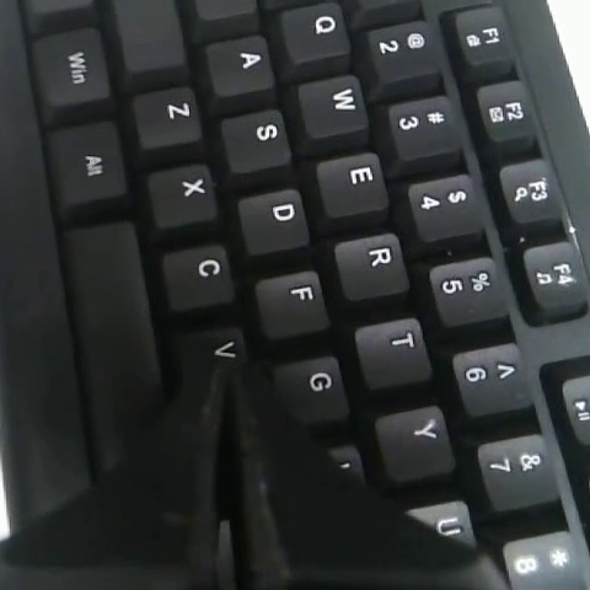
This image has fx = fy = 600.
1. Left or right: which way must the jaws travel to line up with the keyboard at (355, 184)?
right
2. How much further along its pointing direction must the tool tip go to reach the level of the keyboard at (355, 184)?
The keyboard at (355, 184): 3.2 cm.
3. Homework: in the wrist camera image, how far above or below the gripper axis is the keyboard at (355, 184)?
Target offset 4.4 cm up.
